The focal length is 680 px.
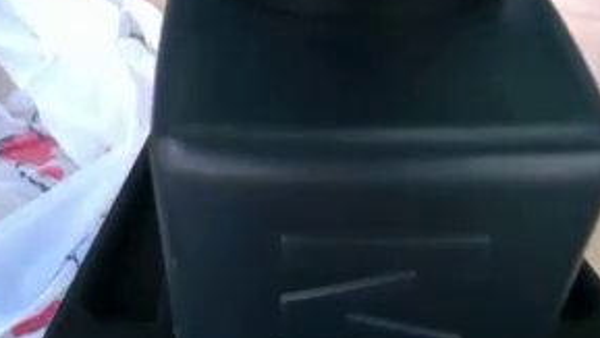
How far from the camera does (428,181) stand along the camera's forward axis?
0.053m

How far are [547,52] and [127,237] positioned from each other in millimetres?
57

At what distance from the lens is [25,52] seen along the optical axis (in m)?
0.467

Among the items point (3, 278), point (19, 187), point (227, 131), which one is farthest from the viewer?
point (19, 187)

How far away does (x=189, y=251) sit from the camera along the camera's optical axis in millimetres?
58

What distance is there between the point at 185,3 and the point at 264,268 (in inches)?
1.03

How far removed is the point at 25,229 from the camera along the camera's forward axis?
1.029 feet

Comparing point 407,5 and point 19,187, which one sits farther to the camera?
point 19,187

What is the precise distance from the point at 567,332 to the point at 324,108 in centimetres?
4.7

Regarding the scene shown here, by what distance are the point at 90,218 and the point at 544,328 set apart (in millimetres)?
295

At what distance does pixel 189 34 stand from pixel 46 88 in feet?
1.415

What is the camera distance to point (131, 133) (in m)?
0.376

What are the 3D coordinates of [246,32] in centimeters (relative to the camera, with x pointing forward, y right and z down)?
(6.0, -0.5, -1.2)

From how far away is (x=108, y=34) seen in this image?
454mm

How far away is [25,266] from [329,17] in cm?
28.3

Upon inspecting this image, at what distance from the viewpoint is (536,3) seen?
0.066m

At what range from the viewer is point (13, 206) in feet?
1.288

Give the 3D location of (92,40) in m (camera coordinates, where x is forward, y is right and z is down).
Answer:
(0.454, -0.140, -0.087)

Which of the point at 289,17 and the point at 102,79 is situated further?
the point at 102,79

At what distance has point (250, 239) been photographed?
0.056 meters

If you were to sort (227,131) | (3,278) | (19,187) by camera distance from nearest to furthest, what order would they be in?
(227,131) → (3,278) → (19,187)

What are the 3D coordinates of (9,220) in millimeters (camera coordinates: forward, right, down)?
(310, -134, 24)
